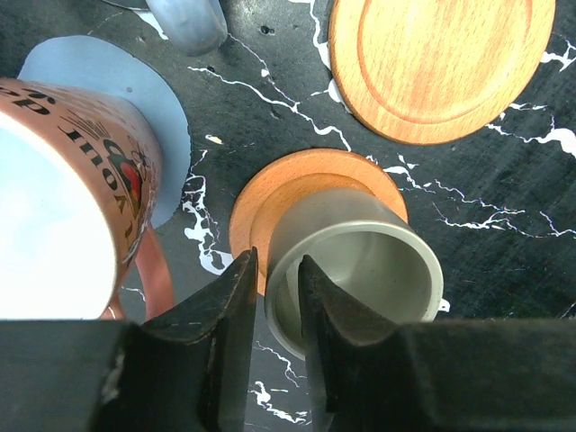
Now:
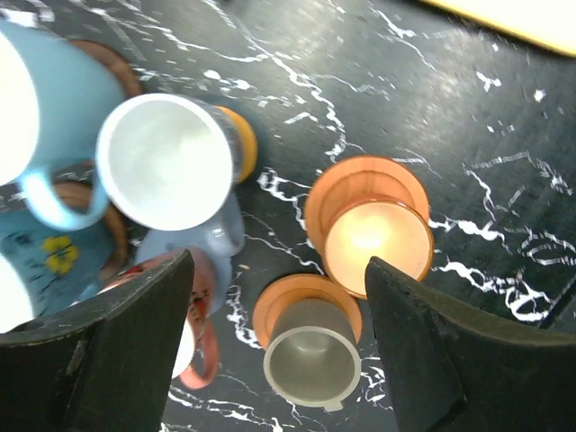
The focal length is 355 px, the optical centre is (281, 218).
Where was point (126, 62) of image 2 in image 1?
out of view
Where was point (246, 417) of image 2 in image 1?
hidden
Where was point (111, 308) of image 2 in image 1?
on the gripper
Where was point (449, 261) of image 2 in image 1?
[554, 127]
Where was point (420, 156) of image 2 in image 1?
out of view
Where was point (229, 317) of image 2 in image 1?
[188, 232]
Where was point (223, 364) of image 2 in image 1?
hidden
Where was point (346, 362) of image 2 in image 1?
[403, 290]
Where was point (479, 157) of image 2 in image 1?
out of view
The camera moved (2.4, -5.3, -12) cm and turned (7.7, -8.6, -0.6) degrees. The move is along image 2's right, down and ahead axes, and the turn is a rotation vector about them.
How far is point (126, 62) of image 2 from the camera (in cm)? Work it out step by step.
In image 1: out of view, so can't triangulate
Depth ~ 24.9 cm
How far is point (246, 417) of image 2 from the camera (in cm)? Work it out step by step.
In image 1: hidden, so can't triangulate
Depth ~ 33.6 cm
